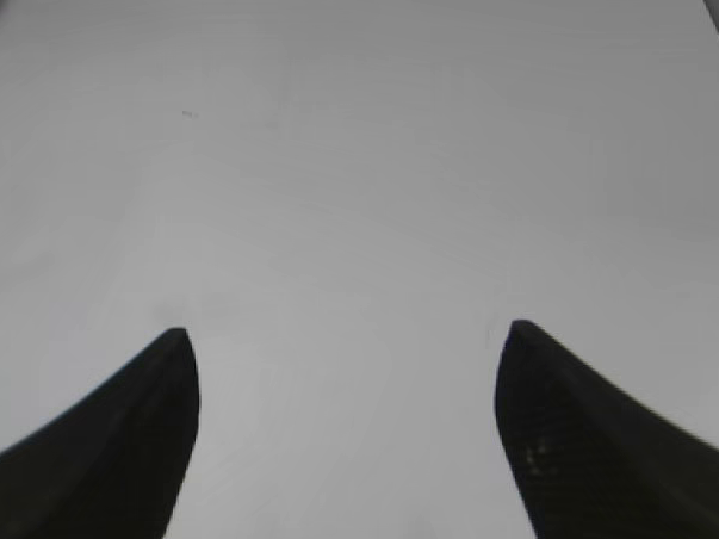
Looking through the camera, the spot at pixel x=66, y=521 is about 2.6 inches away.
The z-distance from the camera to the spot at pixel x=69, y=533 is 2.6 inches.
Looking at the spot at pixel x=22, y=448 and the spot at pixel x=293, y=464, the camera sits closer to the spot at pixel x=22, y=448.
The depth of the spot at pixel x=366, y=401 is 12.2 inches.
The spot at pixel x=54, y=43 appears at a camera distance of 18.1 inches.
